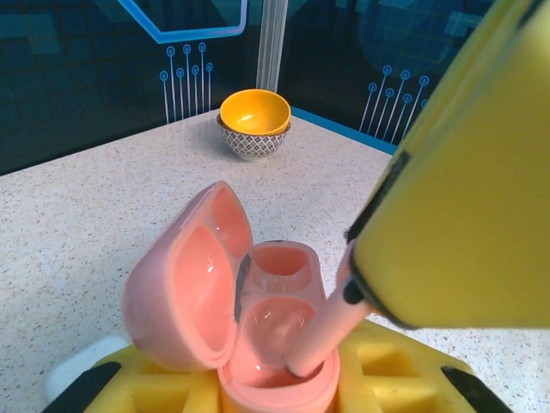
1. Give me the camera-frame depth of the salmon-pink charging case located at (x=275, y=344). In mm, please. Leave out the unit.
64
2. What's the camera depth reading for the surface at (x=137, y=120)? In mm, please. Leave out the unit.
587
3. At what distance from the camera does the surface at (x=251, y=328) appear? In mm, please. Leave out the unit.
66
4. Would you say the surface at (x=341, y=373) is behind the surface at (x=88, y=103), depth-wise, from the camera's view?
nope
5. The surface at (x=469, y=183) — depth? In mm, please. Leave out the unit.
36
